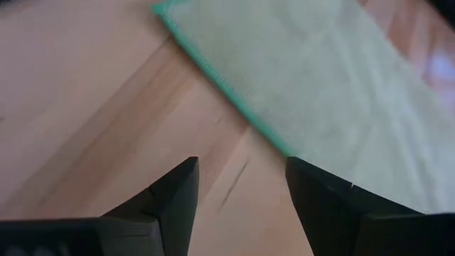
**How far should the end effector advance along its axis to be level with the light green towel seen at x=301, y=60 in cm?**
Roughly 10.8 cm.

**alignment move for the light green towel in cm?**
5.3 cm right, then 4.0 cm up.

